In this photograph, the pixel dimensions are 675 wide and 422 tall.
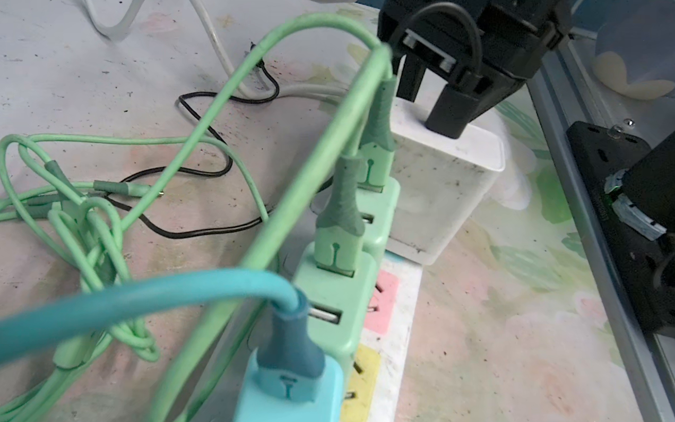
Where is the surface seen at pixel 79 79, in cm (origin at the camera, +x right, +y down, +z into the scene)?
(-19.8, -9.5, 25.8)

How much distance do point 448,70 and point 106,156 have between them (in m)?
0.202

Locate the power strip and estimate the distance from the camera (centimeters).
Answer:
[390, 357], 15.6 centimeters

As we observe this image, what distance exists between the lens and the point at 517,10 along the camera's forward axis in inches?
6.08

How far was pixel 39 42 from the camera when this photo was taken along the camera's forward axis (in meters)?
0.272

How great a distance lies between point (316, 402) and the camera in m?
0.080

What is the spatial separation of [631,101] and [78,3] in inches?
21.92

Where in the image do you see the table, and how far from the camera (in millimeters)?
(520, 362), 211 millimeters

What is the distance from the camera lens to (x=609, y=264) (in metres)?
0.287

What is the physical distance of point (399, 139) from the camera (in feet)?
0.565

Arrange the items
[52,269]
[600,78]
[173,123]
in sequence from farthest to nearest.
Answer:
1. [600,78]
2. [173,123]
3. [52,269]

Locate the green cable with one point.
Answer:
(293, 200)

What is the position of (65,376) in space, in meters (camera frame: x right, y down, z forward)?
(-0.116, 0.064, 0.126)

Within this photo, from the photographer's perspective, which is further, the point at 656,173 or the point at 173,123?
the point at 656,173

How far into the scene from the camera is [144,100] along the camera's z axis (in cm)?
26.3

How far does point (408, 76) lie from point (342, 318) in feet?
0.396

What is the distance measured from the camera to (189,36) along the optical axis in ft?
1.093

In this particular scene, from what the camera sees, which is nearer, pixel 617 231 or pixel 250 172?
pixel 250 172

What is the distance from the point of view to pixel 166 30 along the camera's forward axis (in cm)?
33.0

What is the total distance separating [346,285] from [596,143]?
339 millimetres
